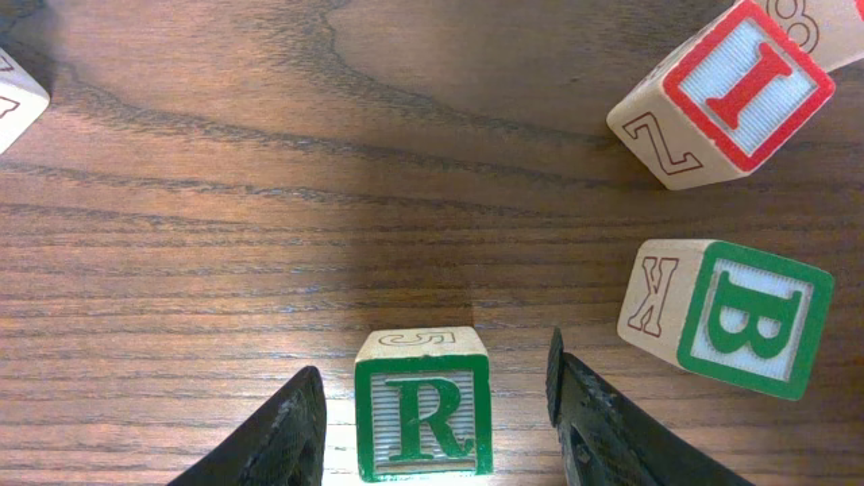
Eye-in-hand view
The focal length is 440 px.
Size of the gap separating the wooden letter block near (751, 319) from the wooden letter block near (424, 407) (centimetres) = 4.1
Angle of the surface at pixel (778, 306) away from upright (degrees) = 89
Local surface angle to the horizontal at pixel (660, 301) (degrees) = 89
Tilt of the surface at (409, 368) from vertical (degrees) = 87
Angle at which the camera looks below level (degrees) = 88
